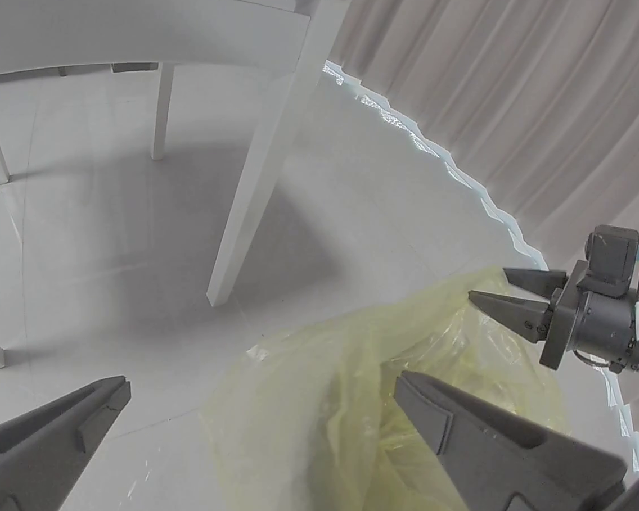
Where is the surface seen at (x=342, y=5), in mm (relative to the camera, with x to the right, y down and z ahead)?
(23, -160, 153)

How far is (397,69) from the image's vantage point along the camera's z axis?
133.1cm

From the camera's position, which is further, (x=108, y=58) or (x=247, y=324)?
(x=247, y=324)

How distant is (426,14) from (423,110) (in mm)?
471

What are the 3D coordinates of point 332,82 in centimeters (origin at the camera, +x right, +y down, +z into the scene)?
(10.0, -91.3, 141.3)

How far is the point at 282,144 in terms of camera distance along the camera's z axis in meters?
0.230

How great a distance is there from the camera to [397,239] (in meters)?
0.744

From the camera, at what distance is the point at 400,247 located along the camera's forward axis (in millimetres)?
728

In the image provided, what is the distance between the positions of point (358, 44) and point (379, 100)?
0.348 meters

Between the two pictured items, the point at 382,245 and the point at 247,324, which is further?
the point at 382,245

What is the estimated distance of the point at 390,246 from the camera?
2.337ft

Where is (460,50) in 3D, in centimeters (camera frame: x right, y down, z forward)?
(68.0, -89.1, 110.5)

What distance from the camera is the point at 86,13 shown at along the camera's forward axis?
0.077 meters

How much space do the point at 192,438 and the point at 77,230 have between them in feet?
1.240

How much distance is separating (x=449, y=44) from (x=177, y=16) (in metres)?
1.470

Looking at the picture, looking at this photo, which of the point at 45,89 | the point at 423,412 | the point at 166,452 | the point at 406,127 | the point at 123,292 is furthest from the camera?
the point at 406,127

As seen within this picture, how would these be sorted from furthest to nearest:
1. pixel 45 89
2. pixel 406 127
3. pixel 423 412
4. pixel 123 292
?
pixel 406 127 > pixel 45 89 > pixel 123 292 > pixel 423 412

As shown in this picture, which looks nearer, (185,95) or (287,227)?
(287,227)

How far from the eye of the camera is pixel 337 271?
585 mm

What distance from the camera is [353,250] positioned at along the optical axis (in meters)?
0.644

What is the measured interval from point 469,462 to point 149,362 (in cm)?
38.6

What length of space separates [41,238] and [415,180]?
3.543 ft

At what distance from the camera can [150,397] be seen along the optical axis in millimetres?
308
